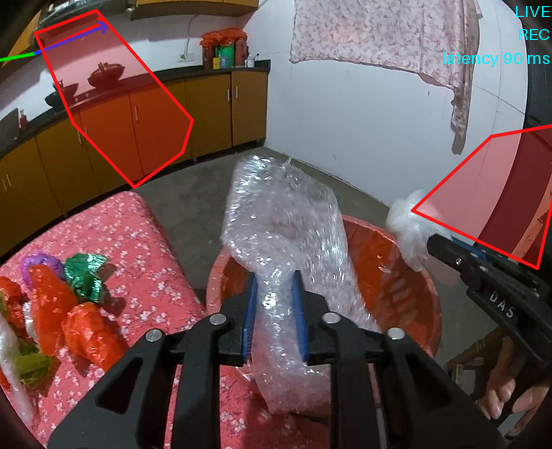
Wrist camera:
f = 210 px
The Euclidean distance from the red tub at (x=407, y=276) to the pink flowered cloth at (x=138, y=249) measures 37.7 centimetres.
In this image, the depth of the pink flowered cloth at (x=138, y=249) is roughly 24.4 centimetres.
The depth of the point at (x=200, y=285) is 79.3 centimetres.
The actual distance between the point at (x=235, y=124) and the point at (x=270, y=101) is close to 39.0 centimetres.
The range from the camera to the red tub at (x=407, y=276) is 25.7 centimetres.
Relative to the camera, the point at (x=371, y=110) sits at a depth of 107.0 centimetres.
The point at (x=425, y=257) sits 14.5 centimetres from the camera.
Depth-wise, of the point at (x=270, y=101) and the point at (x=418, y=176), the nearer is the point at (x=418, y=176).
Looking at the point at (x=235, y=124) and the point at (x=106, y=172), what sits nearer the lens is the point at (x=106, y=172).
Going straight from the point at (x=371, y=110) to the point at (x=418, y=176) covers 48.9 centimetres.
